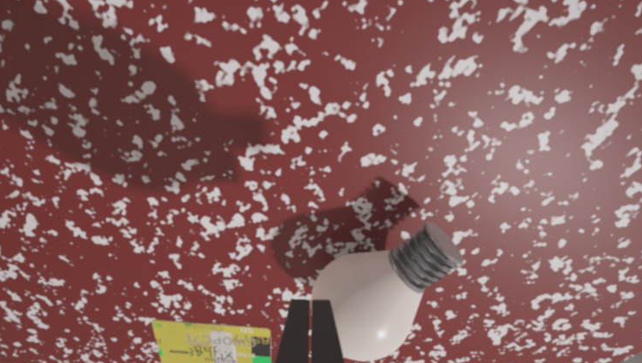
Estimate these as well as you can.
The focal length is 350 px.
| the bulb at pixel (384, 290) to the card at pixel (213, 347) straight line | 6.2 inches. |
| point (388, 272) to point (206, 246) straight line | 4.4 inches. |
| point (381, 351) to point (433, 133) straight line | 4.3 inches. |
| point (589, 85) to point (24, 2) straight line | 10.1 inches. |
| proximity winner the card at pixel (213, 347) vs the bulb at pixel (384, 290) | The bulb. |
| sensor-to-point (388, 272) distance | 6.7 inches. |
